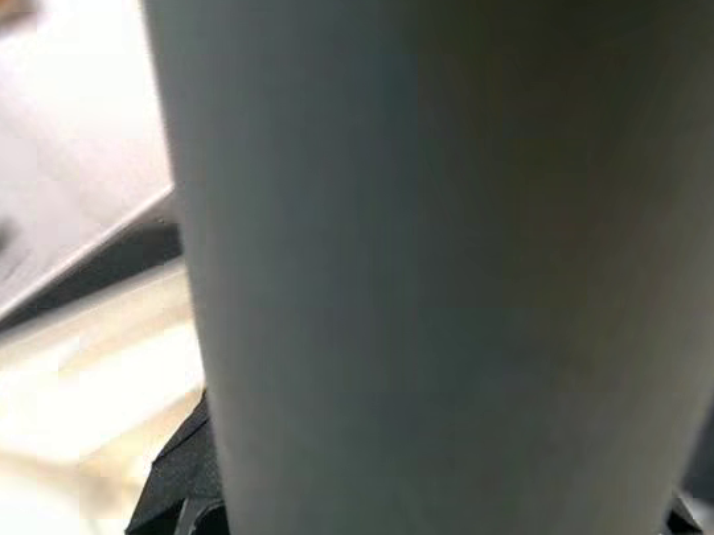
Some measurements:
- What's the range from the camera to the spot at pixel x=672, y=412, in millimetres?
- 58mm
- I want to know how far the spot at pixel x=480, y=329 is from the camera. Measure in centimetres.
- 5.0cm
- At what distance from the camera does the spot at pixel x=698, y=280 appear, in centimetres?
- 5.3cm
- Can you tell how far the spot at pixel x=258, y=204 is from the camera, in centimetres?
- 5.0cm
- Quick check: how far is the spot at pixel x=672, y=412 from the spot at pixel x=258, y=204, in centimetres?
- 4.9cm
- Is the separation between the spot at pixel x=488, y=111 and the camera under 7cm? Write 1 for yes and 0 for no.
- 1
